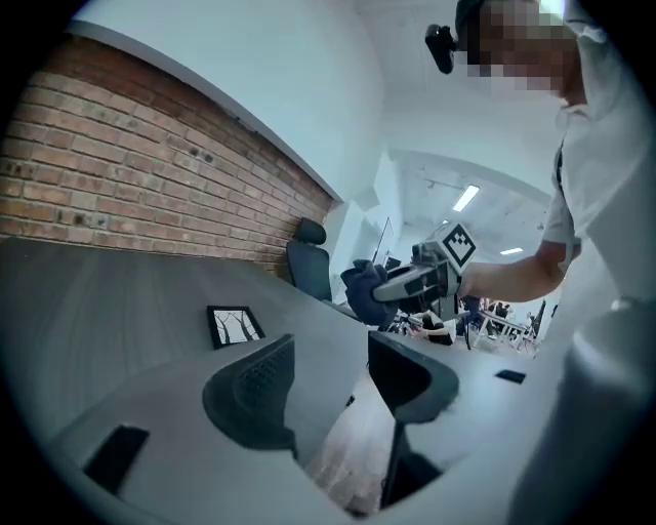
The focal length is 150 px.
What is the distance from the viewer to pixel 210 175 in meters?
0.522

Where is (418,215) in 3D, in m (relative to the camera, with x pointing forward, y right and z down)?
(4.210, 2.699, -1.371)

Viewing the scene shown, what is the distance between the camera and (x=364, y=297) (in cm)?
22.4

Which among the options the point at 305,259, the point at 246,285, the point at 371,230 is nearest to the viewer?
the point at 246,285

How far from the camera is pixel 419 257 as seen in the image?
25.2 cm

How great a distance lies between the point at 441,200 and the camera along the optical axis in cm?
308.9

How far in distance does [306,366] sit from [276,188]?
2.978 feet

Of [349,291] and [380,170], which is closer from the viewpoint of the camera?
[349,291]

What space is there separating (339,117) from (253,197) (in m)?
0.837

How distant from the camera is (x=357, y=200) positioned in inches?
55.07

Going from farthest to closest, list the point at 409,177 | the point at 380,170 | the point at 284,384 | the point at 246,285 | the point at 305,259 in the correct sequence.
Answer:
the point at 409,177 → the point at 380,170 → the point at 305,259 → the point at 246,285 → the point at 284,384

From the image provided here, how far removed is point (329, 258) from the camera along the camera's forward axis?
1365 mm

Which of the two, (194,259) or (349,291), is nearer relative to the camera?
(349,291)

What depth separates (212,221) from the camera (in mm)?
605

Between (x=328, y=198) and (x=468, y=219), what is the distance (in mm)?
4222

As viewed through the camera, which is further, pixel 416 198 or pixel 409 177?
pixel 416 198

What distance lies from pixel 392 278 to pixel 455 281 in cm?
11.0

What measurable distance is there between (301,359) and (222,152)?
833 mm

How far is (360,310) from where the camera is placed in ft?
0.747

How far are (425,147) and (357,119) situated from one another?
669mm

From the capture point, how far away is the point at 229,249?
0.723 meters

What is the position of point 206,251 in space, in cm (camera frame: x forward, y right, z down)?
(62.0, -58.1, -4.4)

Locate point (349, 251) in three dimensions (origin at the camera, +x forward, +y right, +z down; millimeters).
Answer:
(1642, 210, -101)
